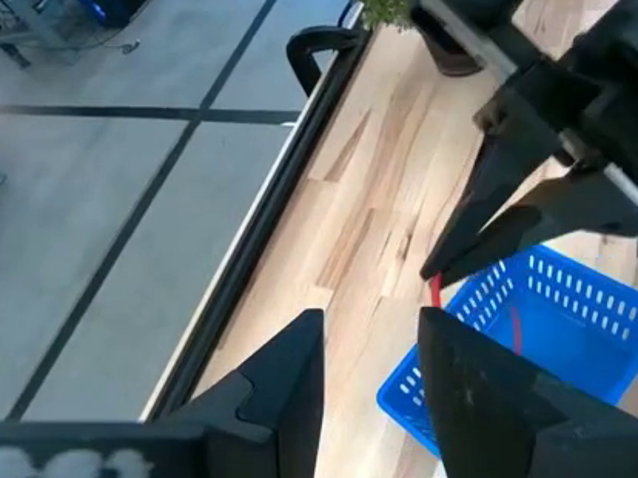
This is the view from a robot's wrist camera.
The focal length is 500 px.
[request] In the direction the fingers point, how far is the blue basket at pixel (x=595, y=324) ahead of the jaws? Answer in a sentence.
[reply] The approach-axis offset between the TCP and the blue basket is 0.209 m.
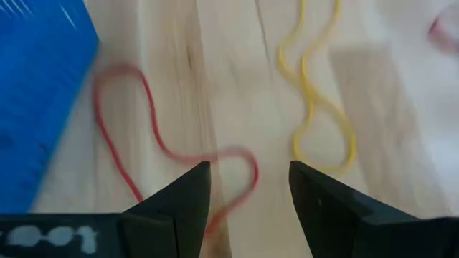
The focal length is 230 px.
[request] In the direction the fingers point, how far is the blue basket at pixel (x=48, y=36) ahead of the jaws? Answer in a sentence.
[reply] The approach-axis offset between the TCP and the blue basket is 0.027 m.
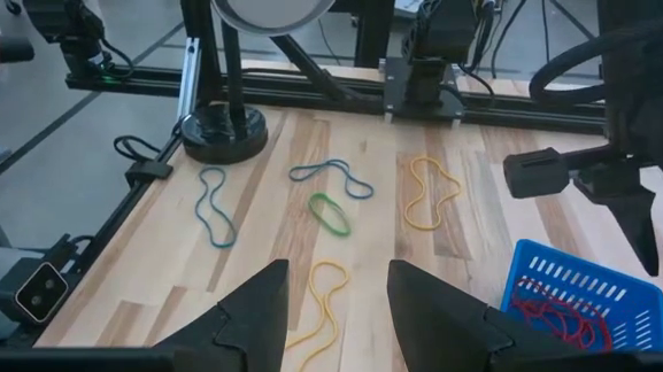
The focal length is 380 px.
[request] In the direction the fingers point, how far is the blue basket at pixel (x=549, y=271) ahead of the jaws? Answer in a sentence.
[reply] The approach-axis offset between the TCP and the blue basket is 0.211 m.
